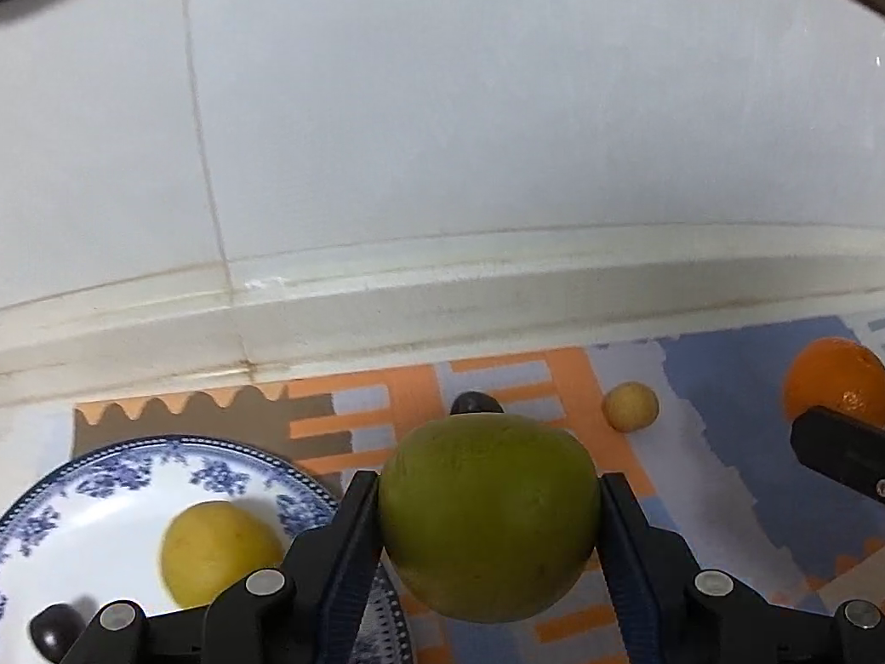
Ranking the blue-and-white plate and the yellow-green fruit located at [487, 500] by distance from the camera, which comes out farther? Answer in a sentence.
That's the blue-and-white plate.
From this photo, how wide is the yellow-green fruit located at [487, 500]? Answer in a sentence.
I'd say 0.044m.
